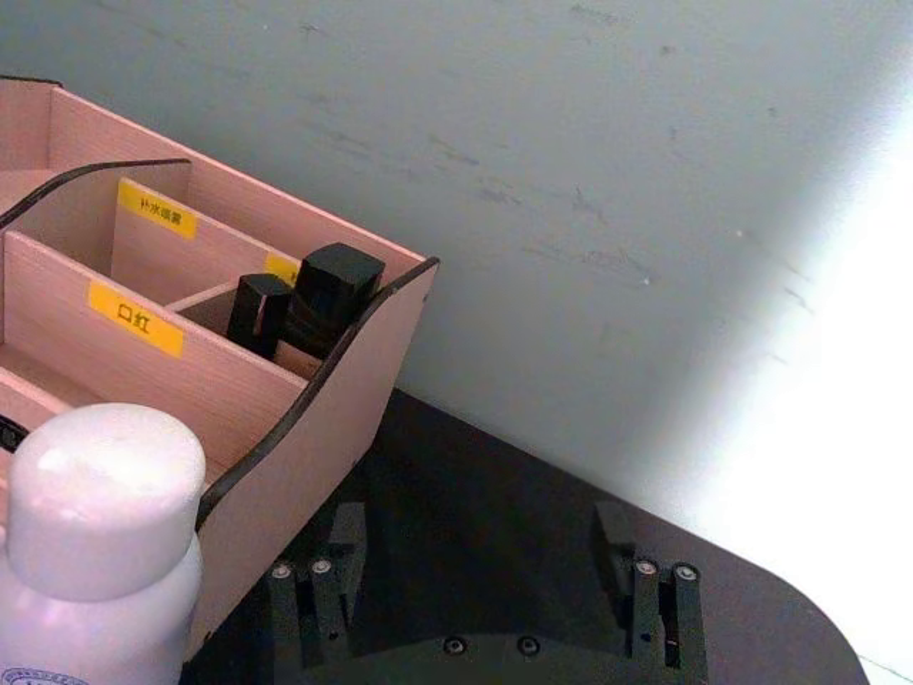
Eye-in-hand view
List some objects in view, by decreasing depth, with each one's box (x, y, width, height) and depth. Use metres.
- pink wooden organizer box: [0, 77, 438, 579]; 0.306 m
- white bottle: [0, 404, 205, 281]; 0.108 m

